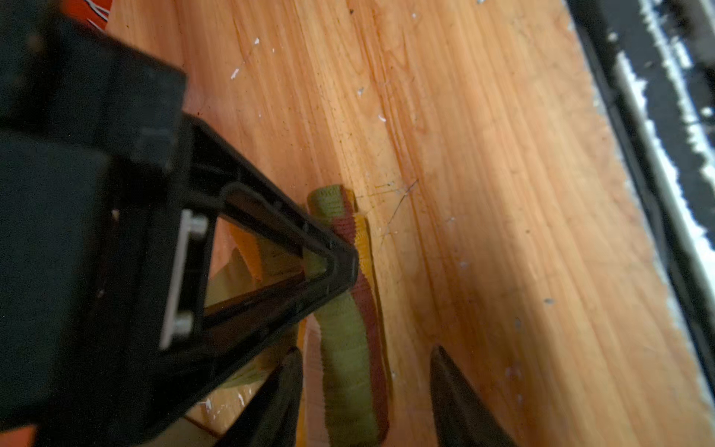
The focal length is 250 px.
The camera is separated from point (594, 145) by 7.6 cm.
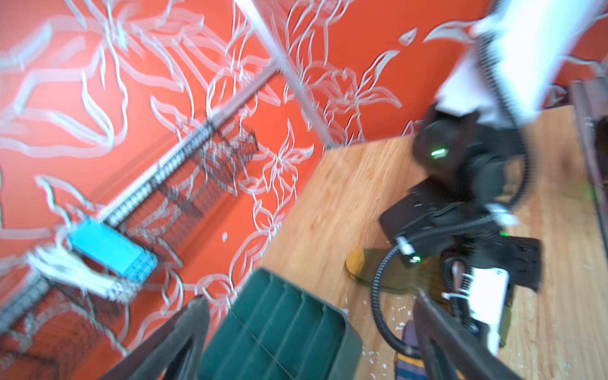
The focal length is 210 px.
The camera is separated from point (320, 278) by 53.0 cm.
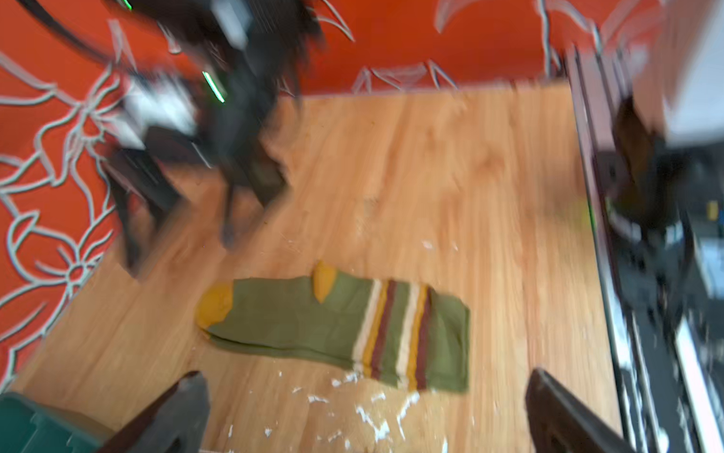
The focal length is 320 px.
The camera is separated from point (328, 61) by 65.0 cm.
